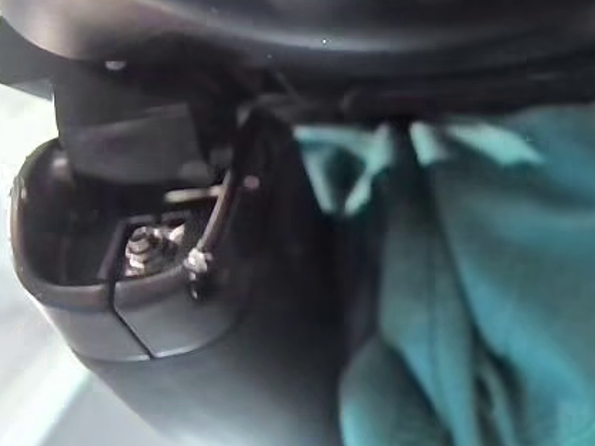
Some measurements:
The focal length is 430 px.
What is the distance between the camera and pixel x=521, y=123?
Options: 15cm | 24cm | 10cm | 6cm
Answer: 6cm
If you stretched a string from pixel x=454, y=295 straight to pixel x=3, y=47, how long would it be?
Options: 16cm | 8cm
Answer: 8cm
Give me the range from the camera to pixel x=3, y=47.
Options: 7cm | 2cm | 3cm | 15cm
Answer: 7cm
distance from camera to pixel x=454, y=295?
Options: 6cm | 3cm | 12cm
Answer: 6cm
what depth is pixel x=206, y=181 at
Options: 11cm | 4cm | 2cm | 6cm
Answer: 6cm
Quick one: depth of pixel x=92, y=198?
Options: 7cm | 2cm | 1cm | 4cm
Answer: 7cm
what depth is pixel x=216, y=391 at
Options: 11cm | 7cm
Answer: 7cm
